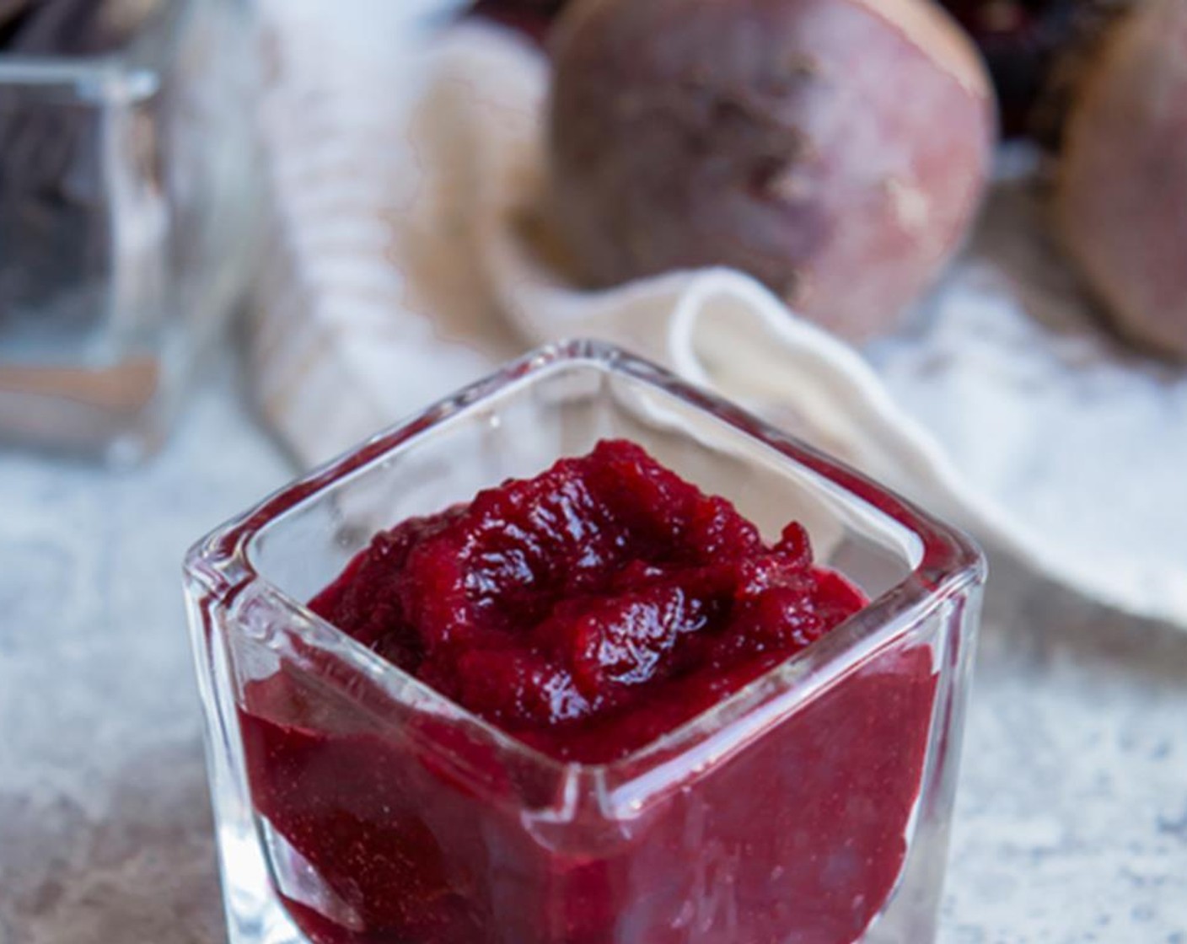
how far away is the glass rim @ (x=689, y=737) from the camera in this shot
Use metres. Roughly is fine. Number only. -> 0.24
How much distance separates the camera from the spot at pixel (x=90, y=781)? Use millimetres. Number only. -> 319
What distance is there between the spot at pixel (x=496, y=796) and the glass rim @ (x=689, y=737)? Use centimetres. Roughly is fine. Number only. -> 2
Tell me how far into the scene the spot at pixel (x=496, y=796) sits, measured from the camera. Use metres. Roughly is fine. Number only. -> 0.24
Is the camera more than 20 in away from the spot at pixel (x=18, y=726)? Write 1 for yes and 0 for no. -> 0
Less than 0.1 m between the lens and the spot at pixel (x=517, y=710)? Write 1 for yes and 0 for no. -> 0
